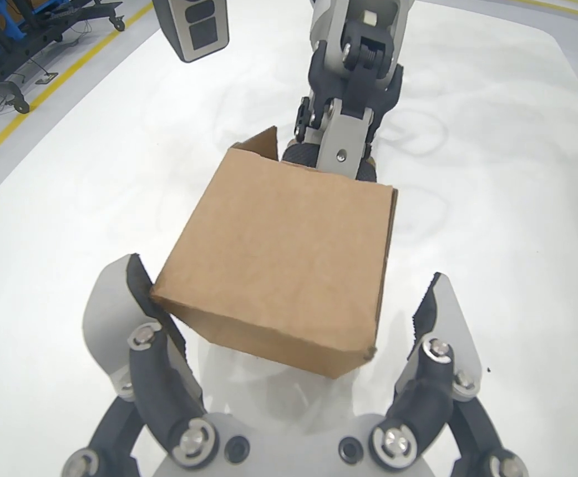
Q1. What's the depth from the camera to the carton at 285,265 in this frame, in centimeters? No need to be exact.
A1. 10

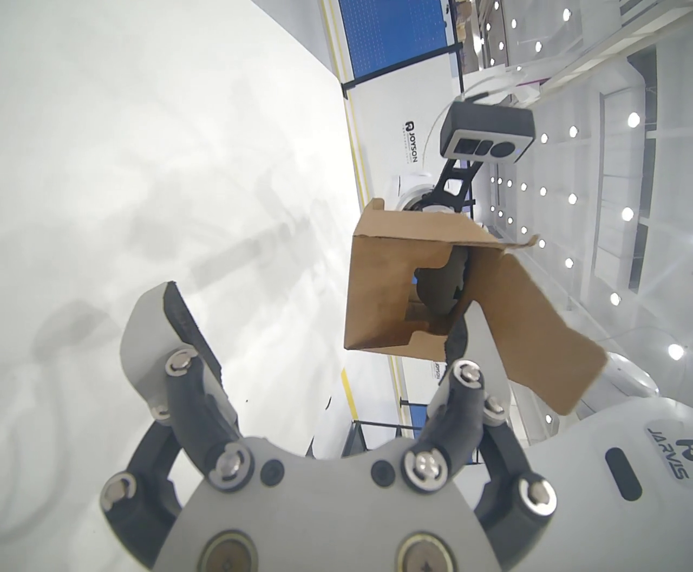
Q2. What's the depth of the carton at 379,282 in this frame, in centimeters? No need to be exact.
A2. 16

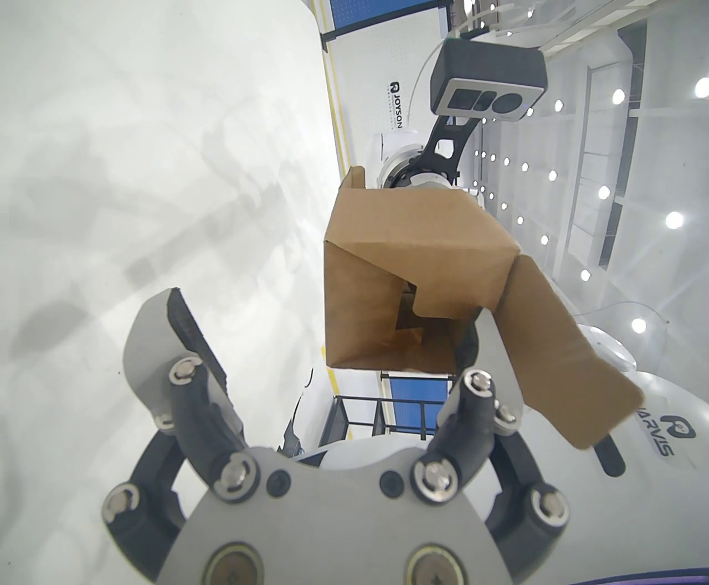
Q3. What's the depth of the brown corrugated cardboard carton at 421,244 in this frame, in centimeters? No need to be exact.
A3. 11

